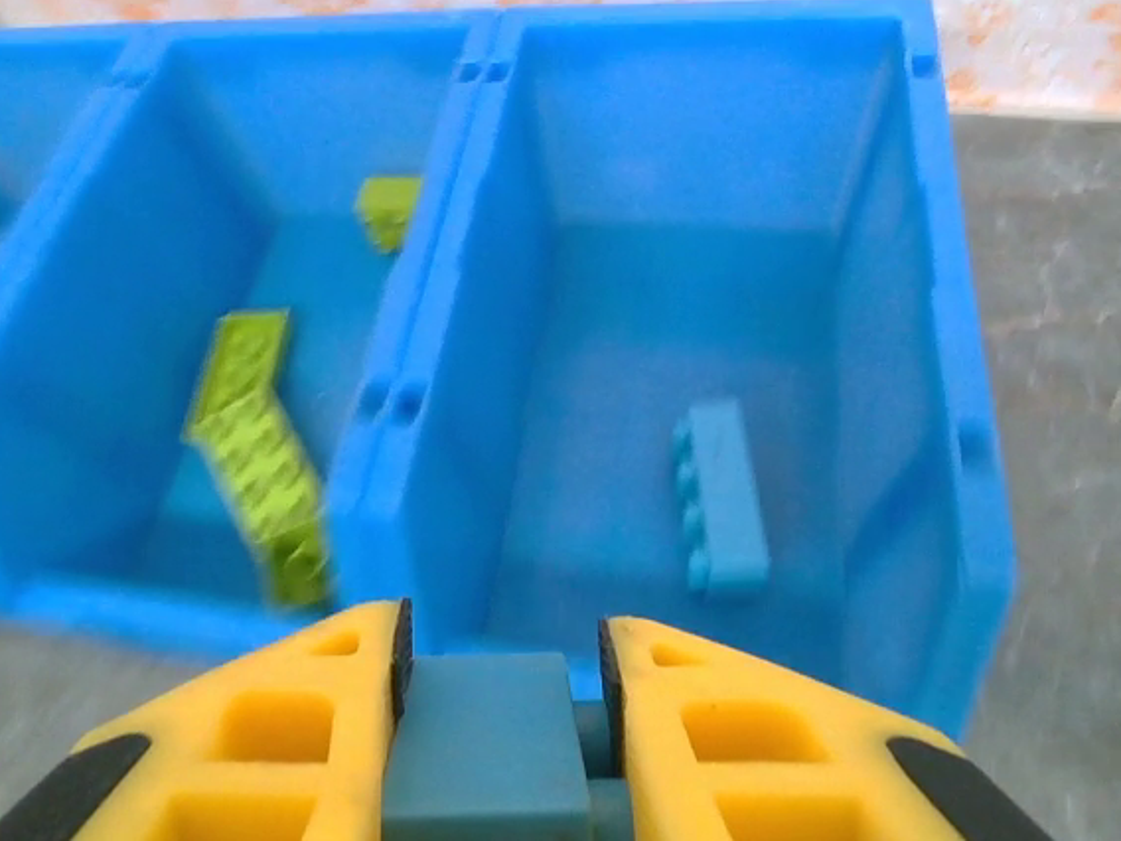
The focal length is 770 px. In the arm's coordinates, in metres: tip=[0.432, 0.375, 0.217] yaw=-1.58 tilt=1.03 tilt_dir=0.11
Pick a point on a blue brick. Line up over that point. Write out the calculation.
Blue brick: pixel (488, 747)
Spot straight below the gripper: (518, 651)
Gap right in the image: about 0.002 m
Gap up in the image: about -0.013 m
Image right, in the arm's axes = (cos(yaw), sin(yaw)) = (cos(-1.58), sin(-1.58)) = (-0.009, -1.000)
Image up, in the arm's axes = (-sin(yaw), cos(yaw)) = (1.000, -0.009)
Move = gap right * image right + gap up * image up = 0.002 * (-0.009, -1.000) + (-0.013) * (1.000, -0.009) = (-0.013, -0.002) m
Target = tip + move = (0.432, 0.375) + (-0.013, -0.002) = (0.419, 0.373) m
Distance to move = sqrt((-0.013)^2 + (-0.002)^2) = 0.013 m
Already lined up (within 0.02 m)? 0.013 < 0.02, so yes
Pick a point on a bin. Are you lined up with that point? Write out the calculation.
Bin: pixel (448, 358)
Spot straight below the gripper: (518, 651)
Gap right in the image: about -0.037 m
Gap up in the image: about 0.103 m
Image right, in the arm's axes = (cos(yaw), sin(yaw)) = (cos(-1.58), sin(-1.58)) = (-0.009, -1.000)
Image up, in the arm's axes = (-sin(yaw), cos(yaw)) = (1.000, -0.009)
Move = gap right * image right + gap up * image up = -0.037 * (-0.009, -1.000) + 0.103 * (1.000, -0.009) = (0.103, 0.036) m
Target = tip + move = (0.432, 0.375) + (0.103, 0.036) = (0.535, 0.411) m
Distance to move = sqrt(0.103^2 + 0.036^2) = 0.109 m
Lined up (within 0.02 m)? 0.109 >= 0.02, so no
